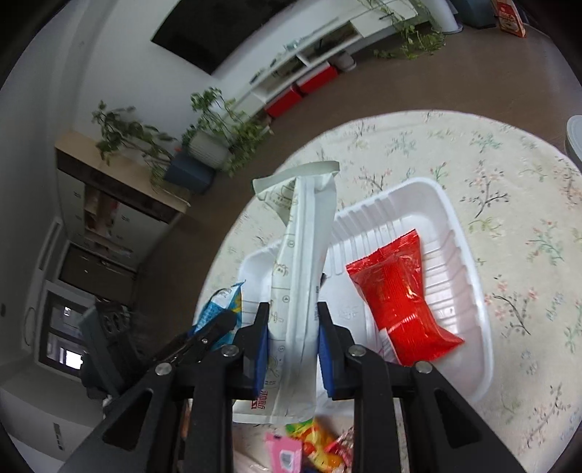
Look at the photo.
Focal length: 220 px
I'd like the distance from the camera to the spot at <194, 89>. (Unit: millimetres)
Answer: 1513 millimetres
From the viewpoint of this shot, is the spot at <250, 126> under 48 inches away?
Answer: no
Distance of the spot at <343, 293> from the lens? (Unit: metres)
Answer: 0.221 metres
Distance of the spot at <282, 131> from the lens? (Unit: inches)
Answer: 61.6 inches
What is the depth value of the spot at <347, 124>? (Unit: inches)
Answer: 11.9 inches
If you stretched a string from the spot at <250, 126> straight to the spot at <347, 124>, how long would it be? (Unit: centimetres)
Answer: 170.2 centimetres
